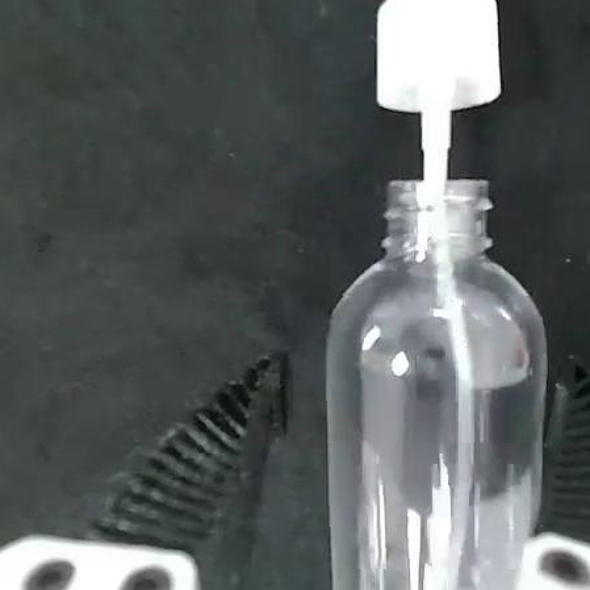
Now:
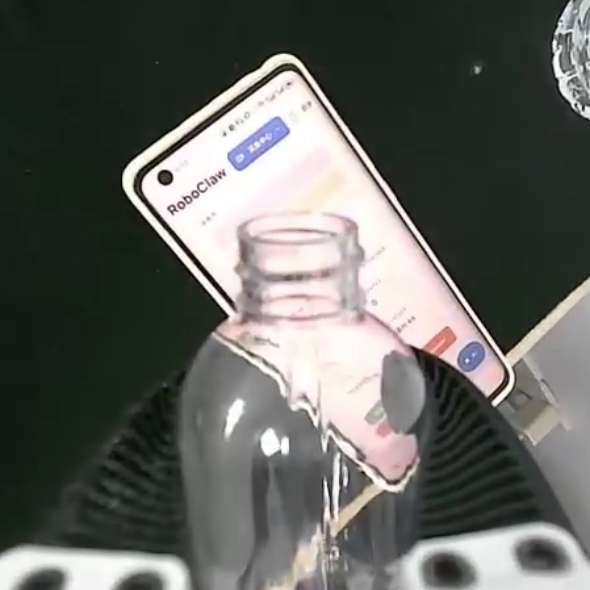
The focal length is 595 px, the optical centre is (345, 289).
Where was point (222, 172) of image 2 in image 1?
out of view
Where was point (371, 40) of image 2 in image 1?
out of view
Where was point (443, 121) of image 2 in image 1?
out of view
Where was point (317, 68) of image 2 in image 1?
out of view
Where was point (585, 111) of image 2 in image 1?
out of view
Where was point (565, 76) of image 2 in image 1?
out of view
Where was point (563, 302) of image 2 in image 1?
out of view
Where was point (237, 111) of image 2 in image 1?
out of view
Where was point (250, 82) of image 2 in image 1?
out of view
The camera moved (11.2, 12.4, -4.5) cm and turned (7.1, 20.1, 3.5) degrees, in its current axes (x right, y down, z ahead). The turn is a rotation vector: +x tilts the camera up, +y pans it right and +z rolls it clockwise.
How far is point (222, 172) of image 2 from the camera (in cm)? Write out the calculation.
Same point in image 1: out of view, so can't triangulate
Estimated depth: about 21.4 cm
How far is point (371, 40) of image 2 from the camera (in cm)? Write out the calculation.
Same point in image 1: out of view, so can't triangulate
Estimated depth: about 23.1 cm
